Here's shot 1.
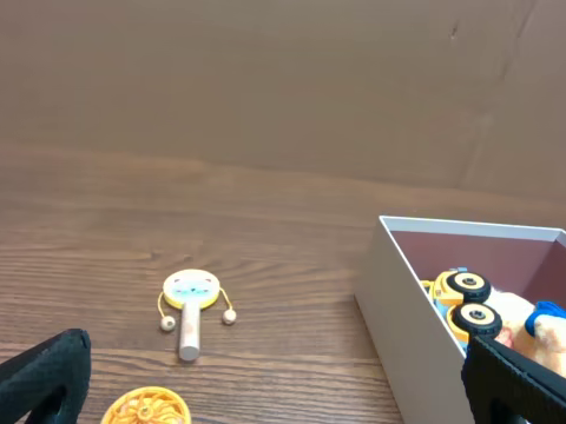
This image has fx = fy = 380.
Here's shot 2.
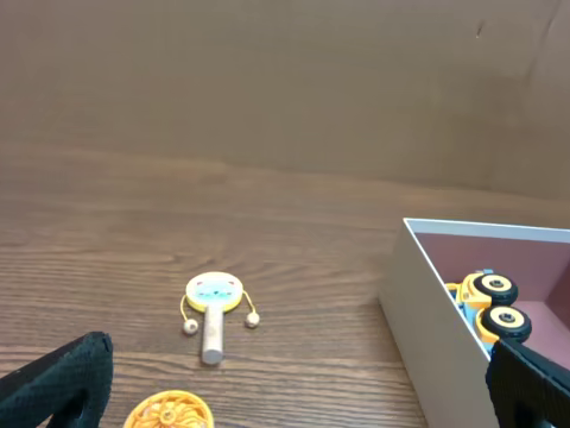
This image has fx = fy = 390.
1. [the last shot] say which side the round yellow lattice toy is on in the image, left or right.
Left.
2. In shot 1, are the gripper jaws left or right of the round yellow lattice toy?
Right.
